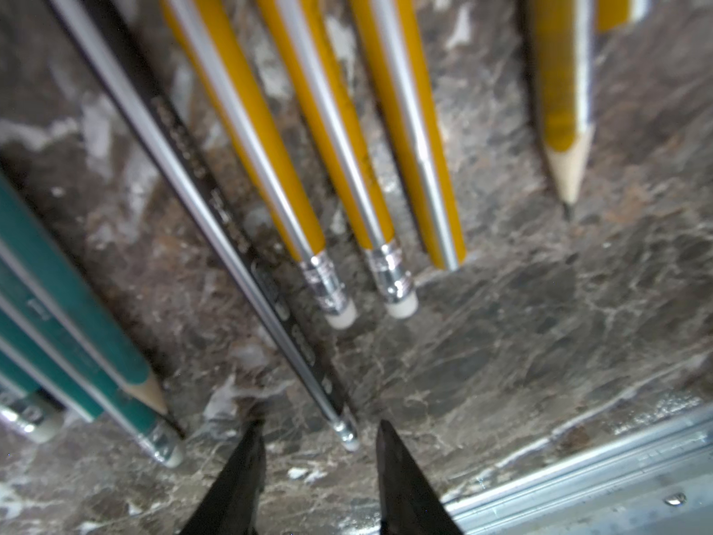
Question: Please report the distance between the lens and pixel (144, 94). Measure in cm.
Answer: 3.8

Question: Tell me the distance from the viewpoint to pixel (572, 265). Measure in cm.
Answer: 7.9

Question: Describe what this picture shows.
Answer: Yellow, green and black pencils lie on a dark, marbled surface, with two black gripper fingers at the bottom edge and a silvery metal strip in the lower right corner.

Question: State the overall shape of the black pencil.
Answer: Long, thin and straight

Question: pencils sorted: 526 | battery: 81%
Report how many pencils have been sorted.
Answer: 526 pencils

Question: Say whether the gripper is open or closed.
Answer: The gripper is open.

Question: Is the single black pencil at (225, 222) more in the foreground than the marble tabletop at (549, 301)? (yes/no)
Answer: Yes

